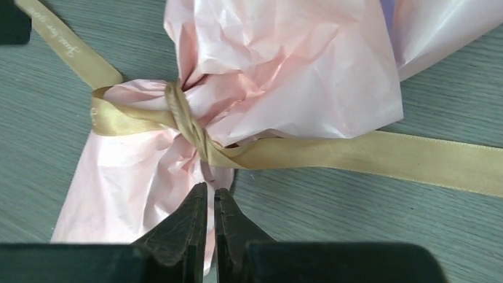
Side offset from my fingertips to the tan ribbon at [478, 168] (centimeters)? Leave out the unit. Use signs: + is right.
14.6
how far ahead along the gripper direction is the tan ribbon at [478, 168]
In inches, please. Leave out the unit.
0.9
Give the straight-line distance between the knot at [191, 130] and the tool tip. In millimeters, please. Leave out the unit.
39
